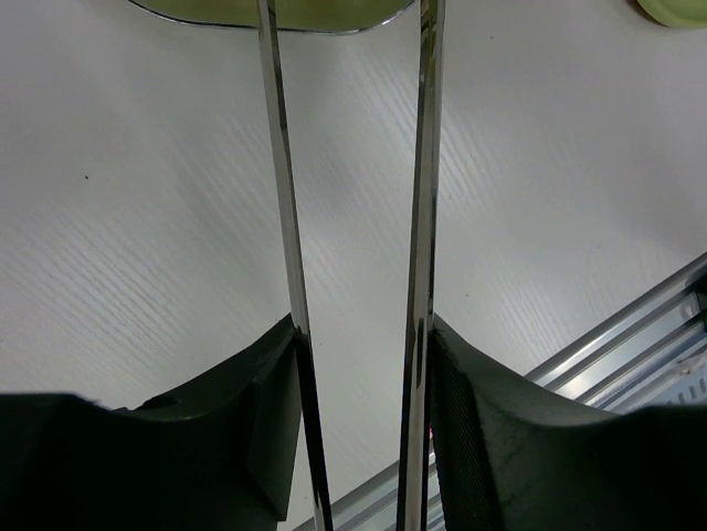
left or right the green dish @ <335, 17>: Left
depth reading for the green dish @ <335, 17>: 16.5 cm
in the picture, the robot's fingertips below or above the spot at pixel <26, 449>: Above
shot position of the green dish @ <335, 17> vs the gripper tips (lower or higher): Higher
